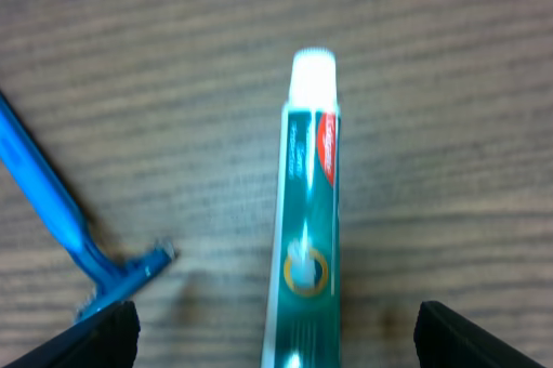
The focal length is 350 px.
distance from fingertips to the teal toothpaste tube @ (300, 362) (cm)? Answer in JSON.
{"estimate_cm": 1.7}

